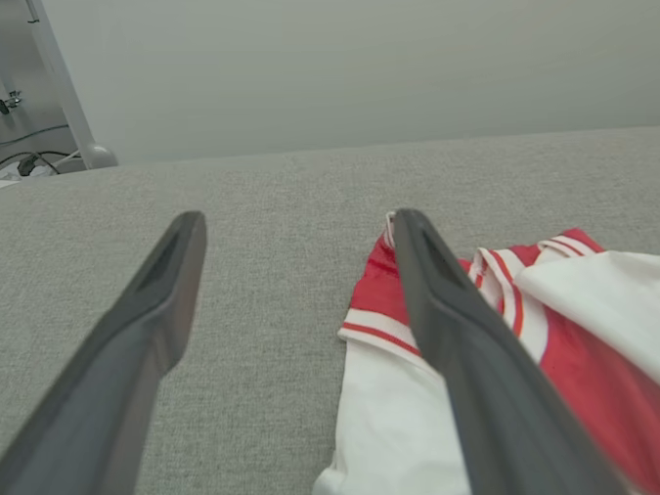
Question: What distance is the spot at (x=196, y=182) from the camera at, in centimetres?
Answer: 36.3 centimetres, roughly.

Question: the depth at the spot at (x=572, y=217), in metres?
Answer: The camera is 0.308 metres from the spot at (x=572, y=217).

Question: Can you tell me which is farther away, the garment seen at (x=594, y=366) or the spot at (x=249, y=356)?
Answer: Probably the spot at (x=249, y=356).

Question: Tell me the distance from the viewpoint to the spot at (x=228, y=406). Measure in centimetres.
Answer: 22.2 centimetres or so.

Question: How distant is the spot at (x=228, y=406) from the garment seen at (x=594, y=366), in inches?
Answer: The distance is about 6.0 inches.

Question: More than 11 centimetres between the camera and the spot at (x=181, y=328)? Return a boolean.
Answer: false

